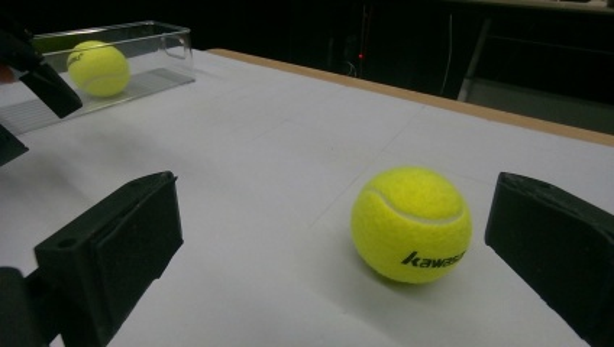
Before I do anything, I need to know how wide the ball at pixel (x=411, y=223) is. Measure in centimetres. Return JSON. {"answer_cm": 6.1}
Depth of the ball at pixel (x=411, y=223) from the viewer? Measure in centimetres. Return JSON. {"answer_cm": 15.1}
